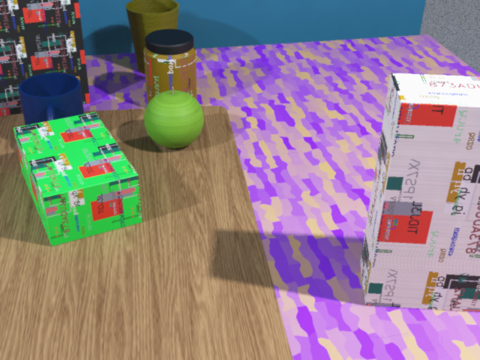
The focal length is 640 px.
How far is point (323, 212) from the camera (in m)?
0.769
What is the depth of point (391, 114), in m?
0.554
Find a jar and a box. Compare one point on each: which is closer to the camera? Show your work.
Jar: pixel (169, 62), depth ~ 92.7 cm
Box: pixel (78, 178), depth ~ 69.9 cm
Compare the depths: 69.9 < 92.7
Closer: box
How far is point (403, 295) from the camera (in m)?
0.626
